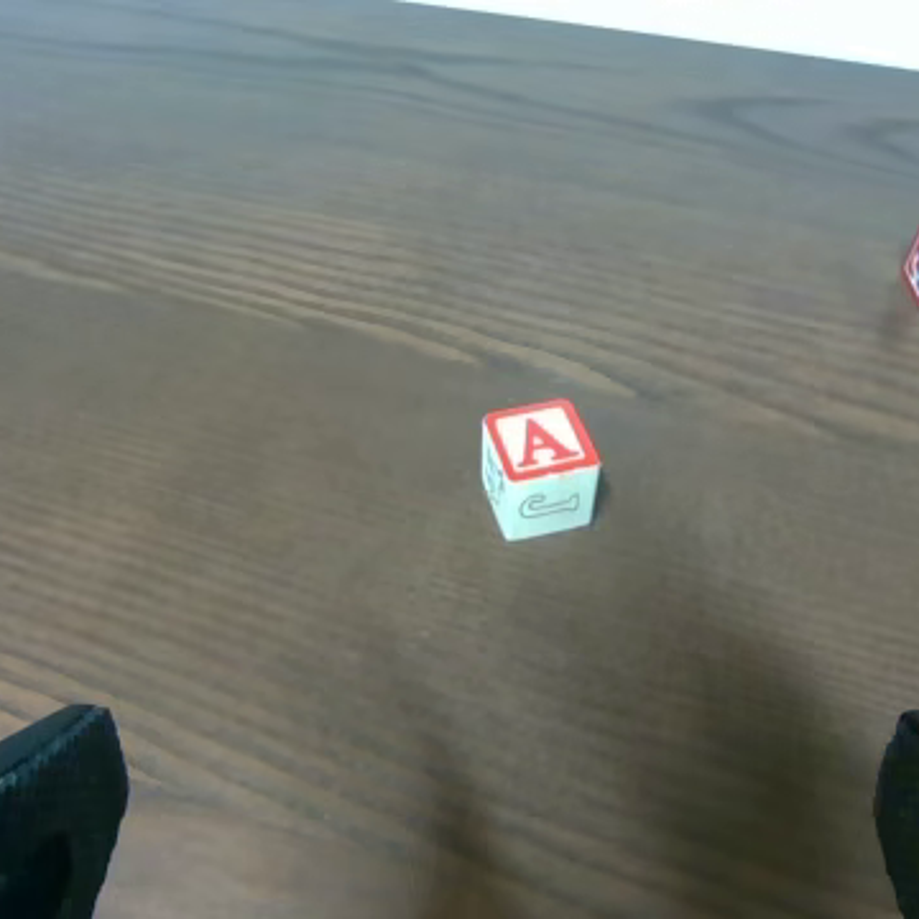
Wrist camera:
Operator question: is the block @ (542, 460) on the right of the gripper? yep
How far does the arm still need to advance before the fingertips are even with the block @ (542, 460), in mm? about 156 mm
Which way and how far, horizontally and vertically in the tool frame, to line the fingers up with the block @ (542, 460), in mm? 15 mm right, 39 mm down
